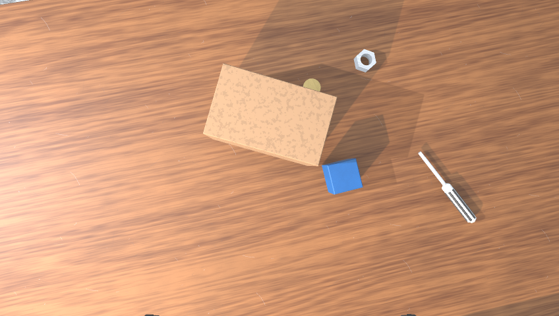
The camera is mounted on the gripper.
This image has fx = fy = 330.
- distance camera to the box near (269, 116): 0.378 m
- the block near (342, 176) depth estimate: 0.434 m
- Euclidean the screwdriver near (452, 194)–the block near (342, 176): 0.169 m
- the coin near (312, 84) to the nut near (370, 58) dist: 0.089 m
